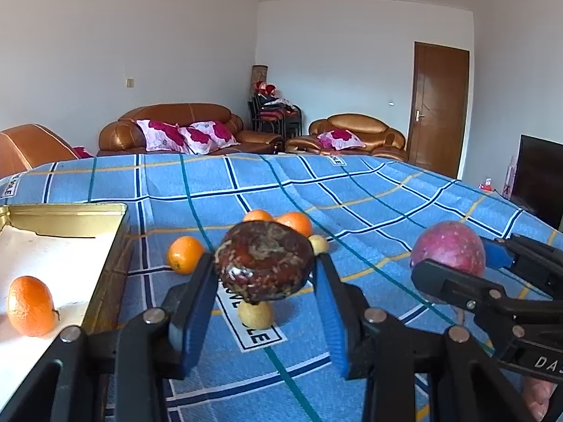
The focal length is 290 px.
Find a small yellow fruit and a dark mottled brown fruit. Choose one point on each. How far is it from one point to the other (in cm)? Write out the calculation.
Small yellow fruit: pixel (255, 315), depth ≈ 20.1 cm
Dark mottled brown fruit: pixel (263, 262), depth ≈ 10.3 cm
Offset in the image plane ≈ 6.8 cm
Depth offset = 20.1 − 10.3 = 9.8 cm
Distance = √(offset in the image plane² + depth offset²) = √(6.8² + 9.8²) = 11.9 cm
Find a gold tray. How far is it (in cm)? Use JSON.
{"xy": [52, 213], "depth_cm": 28.3}
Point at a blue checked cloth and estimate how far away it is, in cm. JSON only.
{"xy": [367, 196], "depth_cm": 49.8}
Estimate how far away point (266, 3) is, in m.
4.209
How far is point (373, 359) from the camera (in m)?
0.062
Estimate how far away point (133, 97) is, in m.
2.700
